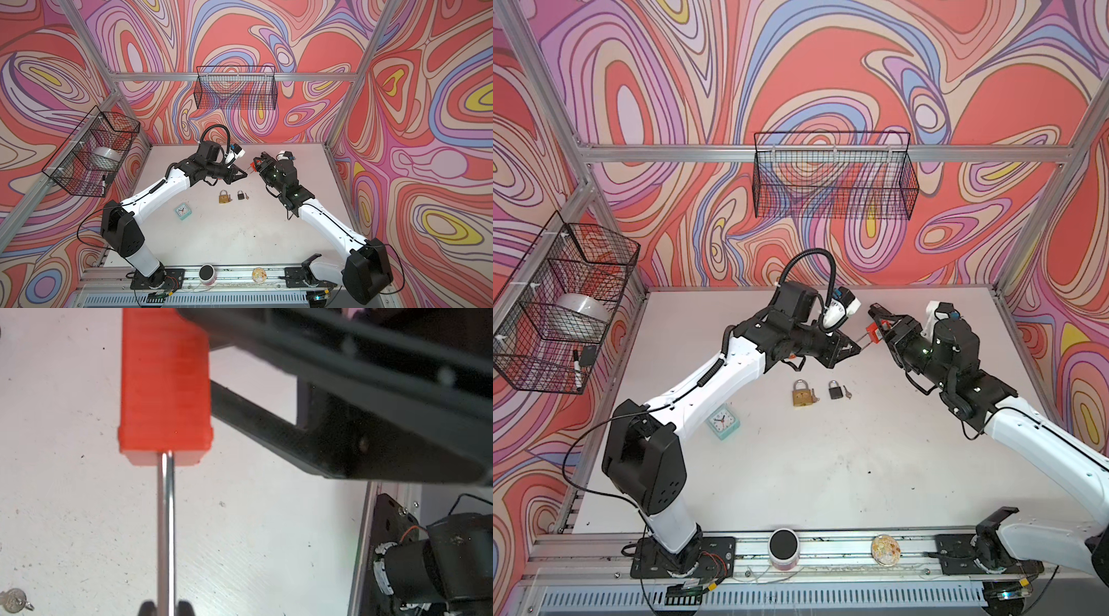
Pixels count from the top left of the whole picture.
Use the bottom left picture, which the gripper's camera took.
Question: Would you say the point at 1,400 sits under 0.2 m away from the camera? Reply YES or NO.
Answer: NO.

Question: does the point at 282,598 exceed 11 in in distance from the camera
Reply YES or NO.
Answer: YES.

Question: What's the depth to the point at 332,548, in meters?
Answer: 0.497

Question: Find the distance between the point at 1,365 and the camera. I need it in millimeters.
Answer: 313

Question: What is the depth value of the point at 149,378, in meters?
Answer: 0.079

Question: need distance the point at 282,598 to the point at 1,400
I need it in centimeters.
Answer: 34.6

